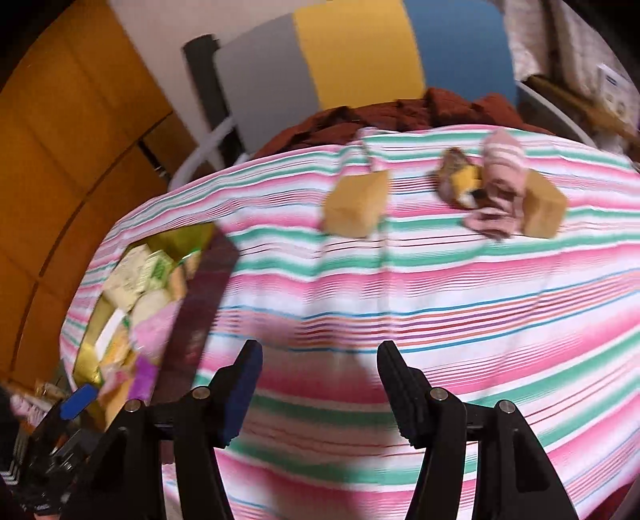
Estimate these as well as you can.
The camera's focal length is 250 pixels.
Is the yellow sponge at pixel column 354, row 208's width bigger than 4.8 centimetres?
[A] Yes
[B] No
A
the depth at the striped cloth?
[A] 26.9 centimetres
[B] 14.0 centimetres
B
Compute the depth of the yellow sponge at pixel column 354, row 208 in camera coordinates.
[A] 21.0 centimetres
[B] 33.1 centimetres
A
